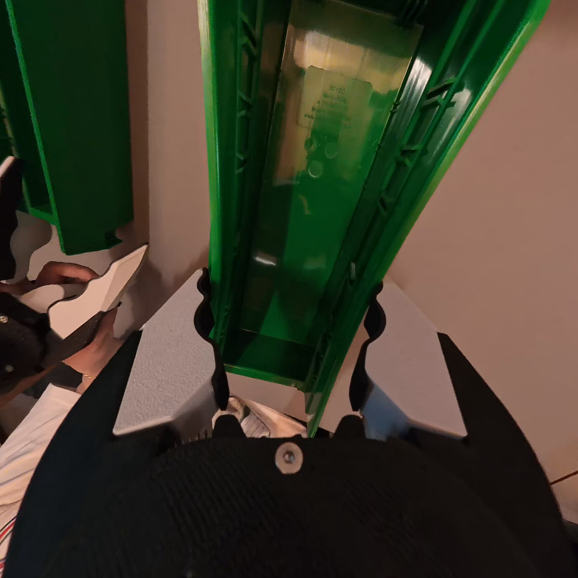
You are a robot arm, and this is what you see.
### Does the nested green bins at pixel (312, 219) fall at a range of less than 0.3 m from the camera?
yes

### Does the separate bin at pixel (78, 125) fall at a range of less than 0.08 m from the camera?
no

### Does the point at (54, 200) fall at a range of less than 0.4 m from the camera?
yes

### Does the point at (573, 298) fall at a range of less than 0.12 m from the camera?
no

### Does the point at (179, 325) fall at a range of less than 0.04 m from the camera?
no

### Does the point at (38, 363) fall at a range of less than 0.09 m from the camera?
no

